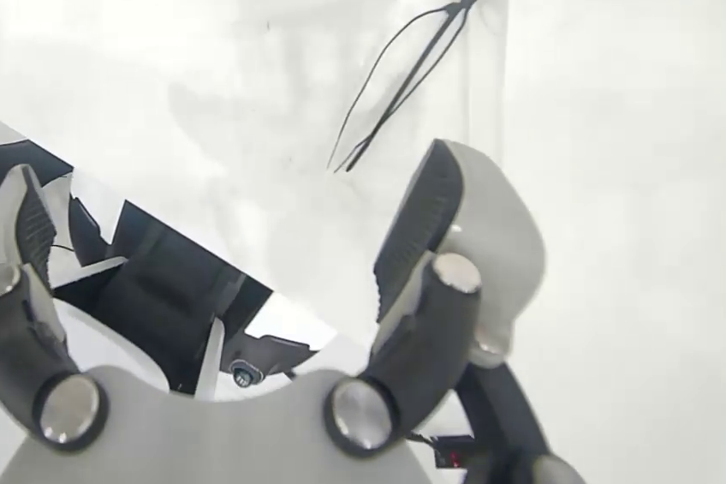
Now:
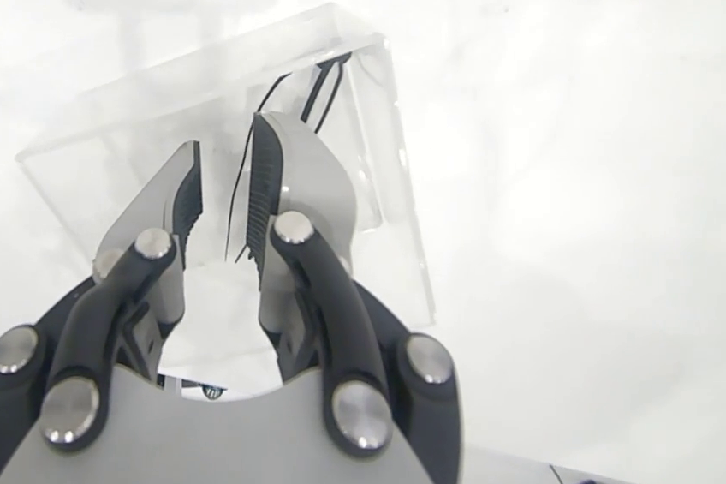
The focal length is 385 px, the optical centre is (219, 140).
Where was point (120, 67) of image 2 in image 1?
out of view
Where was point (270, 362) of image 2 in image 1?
[336, 280]
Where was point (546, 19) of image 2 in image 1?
[655, 4]
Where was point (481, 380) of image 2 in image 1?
[533, 355]
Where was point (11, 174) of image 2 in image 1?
[189, 65]
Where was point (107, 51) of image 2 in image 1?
out of view
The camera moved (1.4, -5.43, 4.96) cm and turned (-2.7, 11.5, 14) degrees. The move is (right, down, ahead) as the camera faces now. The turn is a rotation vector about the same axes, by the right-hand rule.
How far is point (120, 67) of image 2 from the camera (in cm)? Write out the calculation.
Same point in image 1: out of view, so can't triangulate
Estimated depth ~ 12.8 cm
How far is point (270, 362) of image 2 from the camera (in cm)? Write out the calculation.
Same point in image 1: (336, 280)
Lens distortion: small
With the camera's turn undone = (336, 280) rotated by (2.7, -11.5, -14) degrees = (281, 233)
Shift in y = 233 - 362 = -129 px
Pixels from centre = 233 - 140 = 93 px
Depth = (focal length * move down - pixels from centre * move ahead) / shift = (385 * (-5.43) - 93 * 4.96) / (-129) = (-2090.55 - 461.28) / (-129) = -2551.83 / (-129) = 19.8 cm
